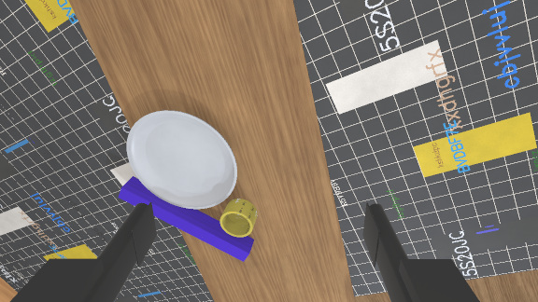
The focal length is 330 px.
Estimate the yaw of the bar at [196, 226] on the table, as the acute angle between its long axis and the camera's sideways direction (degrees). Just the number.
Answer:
27
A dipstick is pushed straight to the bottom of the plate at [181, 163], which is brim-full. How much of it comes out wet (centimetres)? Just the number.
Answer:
0.9
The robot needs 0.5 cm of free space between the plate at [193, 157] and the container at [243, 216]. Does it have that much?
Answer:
yes
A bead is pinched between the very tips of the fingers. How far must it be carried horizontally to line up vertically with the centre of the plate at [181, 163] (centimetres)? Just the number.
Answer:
17.0
